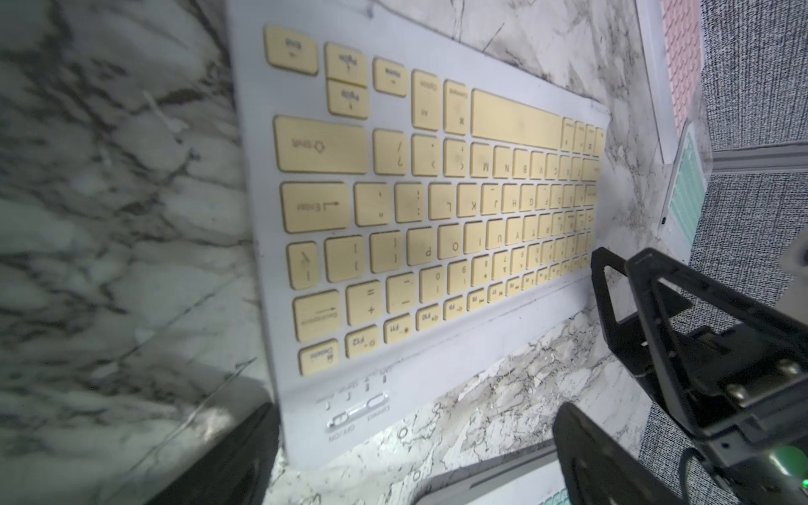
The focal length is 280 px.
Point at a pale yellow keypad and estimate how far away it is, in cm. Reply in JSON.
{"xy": [315, 309], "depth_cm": 9.5}
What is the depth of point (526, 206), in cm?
16.3
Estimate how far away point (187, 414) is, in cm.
7.9
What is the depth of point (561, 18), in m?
0.16
